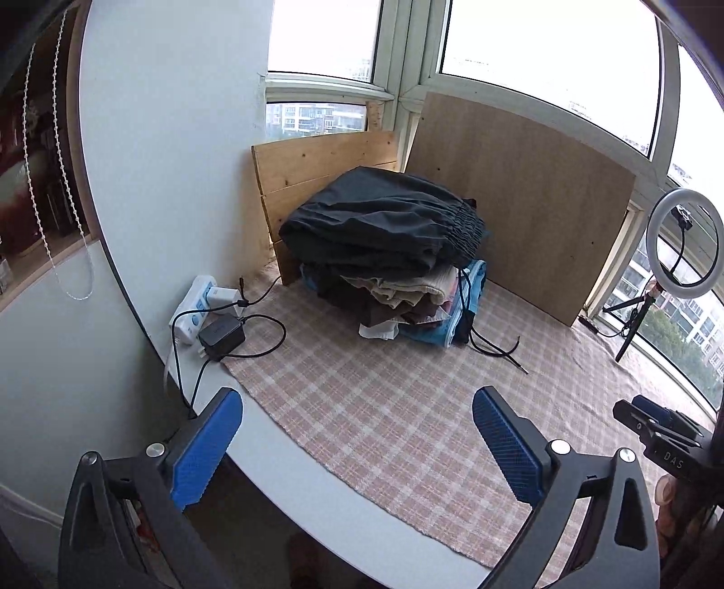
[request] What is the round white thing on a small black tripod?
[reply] A ring light
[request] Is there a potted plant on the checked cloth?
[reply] No, there is no potted plant on the cloth.
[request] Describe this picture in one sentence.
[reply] Two gripper jaws with blue pads reach toward a checked cloth on a ledge by the windows, where a pile of folded fabric sits near some cables, wooden boards and a ring light.
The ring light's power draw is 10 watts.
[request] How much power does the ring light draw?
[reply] The ring light draws 10 watts.
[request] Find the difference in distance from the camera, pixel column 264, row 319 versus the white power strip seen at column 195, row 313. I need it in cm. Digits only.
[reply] 6.5
